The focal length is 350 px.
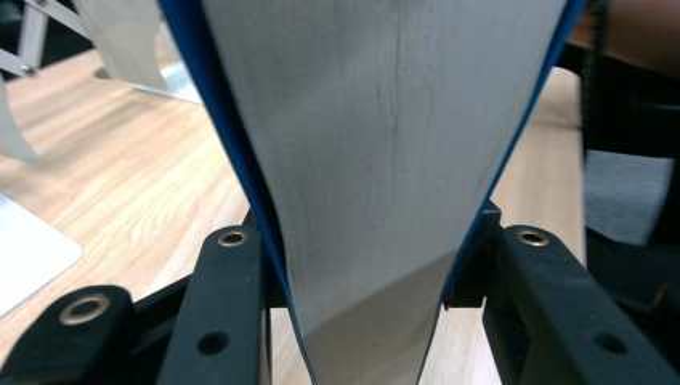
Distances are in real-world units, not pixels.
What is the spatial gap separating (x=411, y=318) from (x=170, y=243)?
0.637 ft

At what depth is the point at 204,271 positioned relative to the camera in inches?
2.58

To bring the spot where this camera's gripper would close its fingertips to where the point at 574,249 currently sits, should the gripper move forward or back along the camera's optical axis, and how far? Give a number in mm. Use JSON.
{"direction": "forward", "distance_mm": 119}

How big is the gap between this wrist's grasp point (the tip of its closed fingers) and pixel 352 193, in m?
0.052

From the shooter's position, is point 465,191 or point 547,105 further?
point 547,105

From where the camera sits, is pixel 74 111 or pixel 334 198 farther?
pixel 74 111

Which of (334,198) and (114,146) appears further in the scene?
(114,146)

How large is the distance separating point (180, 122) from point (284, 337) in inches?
9.72

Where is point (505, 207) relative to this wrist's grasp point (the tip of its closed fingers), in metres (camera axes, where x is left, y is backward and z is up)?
(-0.113, -0.146, -0.009)

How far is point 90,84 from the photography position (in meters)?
0.397

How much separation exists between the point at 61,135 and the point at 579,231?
17.49 inches

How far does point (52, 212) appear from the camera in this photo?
252 mm

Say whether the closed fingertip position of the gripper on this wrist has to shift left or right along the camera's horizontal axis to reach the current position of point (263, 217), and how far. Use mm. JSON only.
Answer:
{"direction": "left", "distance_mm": 24}

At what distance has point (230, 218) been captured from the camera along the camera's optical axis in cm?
24.9

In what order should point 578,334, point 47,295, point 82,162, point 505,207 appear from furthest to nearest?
point 82,162, point 505,207, point 47,295, point 578,334

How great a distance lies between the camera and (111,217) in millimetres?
249

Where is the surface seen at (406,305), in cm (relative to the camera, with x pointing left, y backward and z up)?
(-1.7, -8.7, -2.8)

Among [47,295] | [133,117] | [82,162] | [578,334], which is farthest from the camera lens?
[133,117]

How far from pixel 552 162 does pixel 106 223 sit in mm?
355

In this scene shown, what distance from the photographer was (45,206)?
257mm

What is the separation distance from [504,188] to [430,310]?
0.215m

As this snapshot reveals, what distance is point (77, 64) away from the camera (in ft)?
1.424

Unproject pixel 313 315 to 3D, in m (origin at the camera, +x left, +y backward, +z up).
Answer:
(0.006, -0.084, -0.030)

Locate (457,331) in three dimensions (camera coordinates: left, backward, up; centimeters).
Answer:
(-6.5, -19.0, -7.6)

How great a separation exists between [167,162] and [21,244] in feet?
0.361

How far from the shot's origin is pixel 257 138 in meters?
0.051

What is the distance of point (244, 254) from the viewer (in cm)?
7.2
